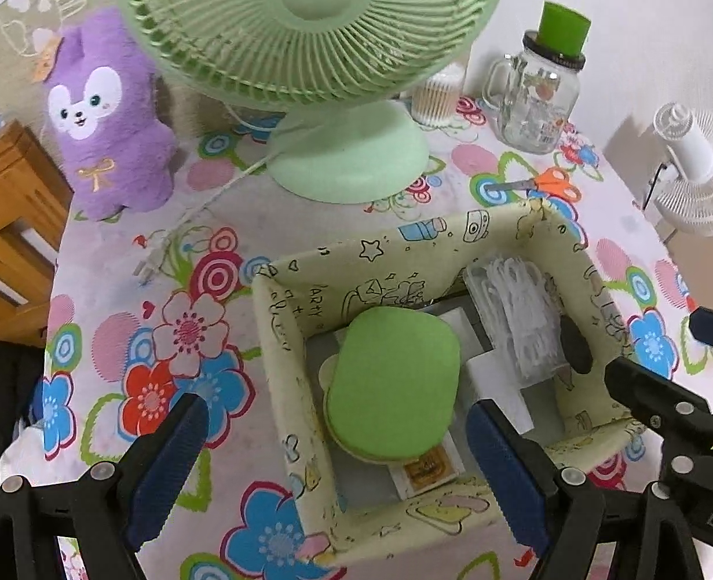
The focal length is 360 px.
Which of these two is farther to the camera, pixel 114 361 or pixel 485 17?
pixel 114 361

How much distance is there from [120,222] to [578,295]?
42.5 centimetres

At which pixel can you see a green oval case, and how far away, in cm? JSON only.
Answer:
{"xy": [392, 389], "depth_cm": 19.7}

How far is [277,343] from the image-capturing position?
0.536ft

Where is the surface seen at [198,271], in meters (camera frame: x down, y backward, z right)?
(-0.017, -0.292, -0.138)

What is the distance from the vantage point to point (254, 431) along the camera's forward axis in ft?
0.75

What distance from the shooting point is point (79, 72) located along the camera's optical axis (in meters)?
0.20

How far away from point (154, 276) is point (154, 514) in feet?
0.89

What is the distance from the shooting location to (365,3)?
0.13m

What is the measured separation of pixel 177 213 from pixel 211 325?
0.14 m

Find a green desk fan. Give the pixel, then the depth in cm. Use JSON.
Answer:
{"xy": [314, 1], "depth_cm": 12.6}

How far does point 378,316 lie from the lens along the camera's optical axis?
21.8 centimetres

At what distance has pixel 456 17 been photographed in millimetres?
148

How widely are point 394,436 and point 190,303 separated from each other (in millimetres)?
198

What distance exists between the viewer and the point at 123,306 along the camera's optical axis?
0.27m

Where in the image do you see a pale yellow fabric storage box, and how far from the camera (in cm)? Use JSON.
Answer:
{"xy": [291, 360], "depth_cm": 17.1}

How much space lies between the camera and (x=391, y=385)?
198 millimetres

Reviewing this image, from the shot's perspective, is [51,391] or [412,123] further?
[412,123]

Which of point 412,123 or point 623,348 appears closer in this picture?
point 623,348

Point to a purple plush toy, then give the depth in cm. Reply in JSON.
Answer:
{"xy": [109, 114], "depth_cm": 23.4}

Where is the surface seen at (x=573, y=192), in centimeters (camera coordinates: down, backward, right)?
(-11.3, -34.6, 25.3)
